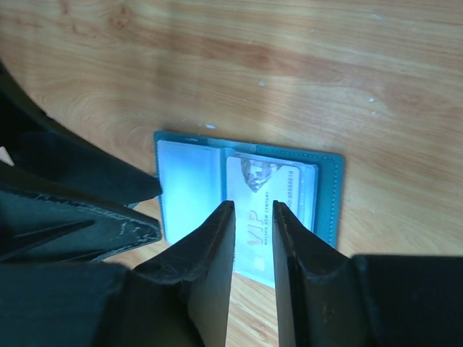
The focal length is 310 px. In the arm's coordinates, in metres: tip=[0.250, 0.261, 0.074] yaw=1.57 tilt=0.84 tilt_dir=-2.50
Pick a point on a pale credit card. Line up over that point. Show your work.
Pale credit card: pixel (263, 181)
Where the gripper would land: (291, 183)
Offset right in the picture ≈ -0.020 m
Offset up in the picture ≈ -0.001 m
Picture right, in the arm's axes = (cos(yaw), sin(yaw)) = (cos(1.57), sin(1.57)) = (0.001, 1.000)
Picture up, in the arm's axes = (-sin(yaw), cos(yaw)) = (-1.000, 0.001)
Move = offset right × picture right + offset up × picture up = -0.020 × (0.001, 1.000) + (-0.001) × (-1.000, 0.001) = (0.001, -0.020) m
Goal = tip + move = (0.250, 0.261) + (0.001, -0.020) = (0.251, 0.241) m
Distance to move = √(0.001² + (-0.020)²) = 0.02002 m
Already lined up (within 0.02 m)? 0.02002 ≥ 0.02, so no
